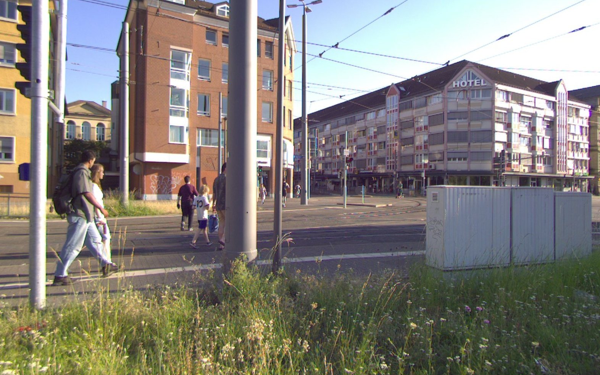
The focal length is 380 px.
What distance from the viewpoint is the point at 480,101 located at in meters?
57.2

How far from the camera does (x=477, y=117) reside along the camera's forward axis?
5747 centimetres

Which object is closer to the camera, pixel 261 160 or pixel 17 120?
pixel 17 120

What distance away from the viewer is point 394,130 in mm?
67751

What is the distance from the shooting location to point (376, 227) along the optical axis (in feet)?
39.2

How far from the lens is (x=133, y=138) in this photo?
32.3 meters

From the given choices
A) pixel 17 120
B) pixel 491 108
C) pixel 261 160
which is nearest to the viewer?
pixel 17 120

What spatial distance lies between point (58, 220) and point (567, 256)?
700 cm

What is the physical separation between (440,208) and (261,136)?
34245 mm

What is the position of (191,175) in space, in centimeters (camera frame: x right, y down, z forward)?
(-1024, -108, 3506)

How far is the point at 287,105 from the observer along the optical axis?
43209mm

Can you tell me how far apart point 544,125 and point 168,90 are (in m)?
62.2

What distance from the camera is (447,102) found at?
5858 cm

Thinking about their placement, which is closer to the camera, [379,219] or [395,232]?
[395,232]

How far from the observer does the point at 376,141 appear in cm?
7420

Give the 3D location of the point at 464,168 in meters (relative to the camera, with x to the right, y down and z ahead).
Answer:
(24.78, -2.79, 57.46)

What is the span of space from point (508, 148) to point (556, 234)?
60811mm

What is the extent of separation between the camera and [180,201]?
1081cm

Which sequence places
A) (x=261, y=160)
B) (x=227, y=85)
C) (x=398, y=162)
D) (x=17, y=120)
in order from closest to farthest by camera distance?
(x=227, y=85) → (x=17, y=120) → (x=261, y=160) → (x=398, y=162)

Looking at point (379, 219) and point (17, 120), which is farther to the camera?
point (17, 120)

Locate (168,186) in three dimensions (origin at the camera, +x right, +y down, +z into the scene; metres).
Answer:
(-11.99, -0.13, 33.99)

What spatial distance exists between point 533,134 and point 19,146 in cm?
6963

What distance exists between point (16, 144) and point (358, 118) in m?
62.2
